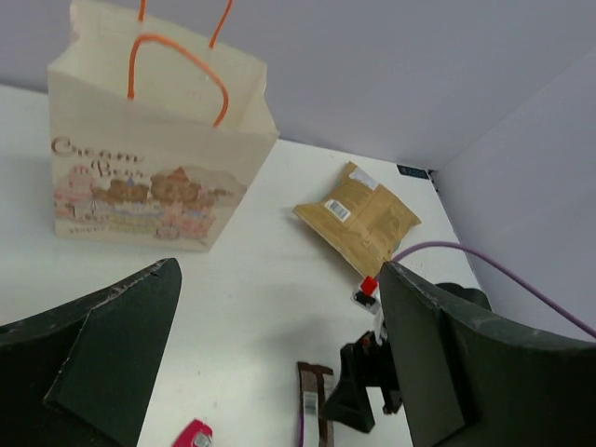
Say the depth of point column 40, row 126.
roughly 21.7 inches
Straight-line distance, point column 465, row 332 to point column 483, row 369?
roughly 0.4 inches
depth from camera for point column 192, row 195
roughly 17.3 inches
